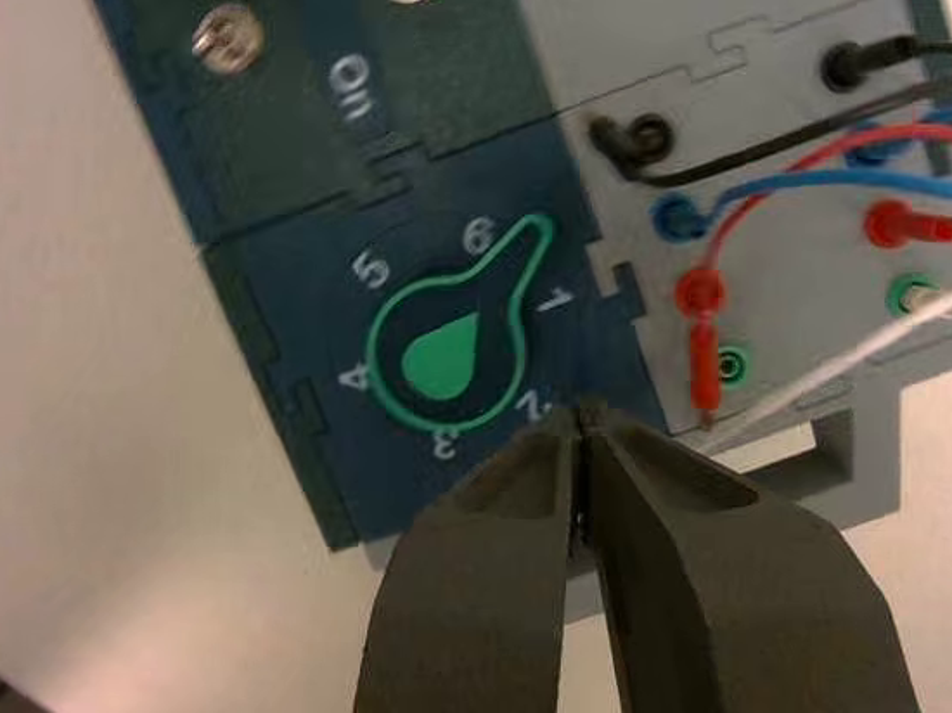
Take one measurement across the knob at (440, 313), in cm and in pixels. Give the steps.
Real span ≈ 3.7 cm
Opposite edges: (384, 302), (525, 331)
Span in the image = √((525 − 384)² + (331 − 302)²) = 144 px
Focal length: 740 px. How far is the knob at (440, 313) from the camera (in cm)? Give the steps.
Distance = focal length × real span ÷ span in the image = 740 × 3.7 ÷ 144 = 19.0 cm
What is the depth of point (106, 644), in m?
0.326
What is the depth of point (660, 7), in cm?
19.9
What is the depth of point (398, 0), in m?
0.198
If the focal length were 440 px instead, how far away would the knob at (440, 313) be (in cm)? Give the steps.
Distance = focal length × real span ÷ span in the image = 440 × 3.7 ÷ 144 = 11.3 cm
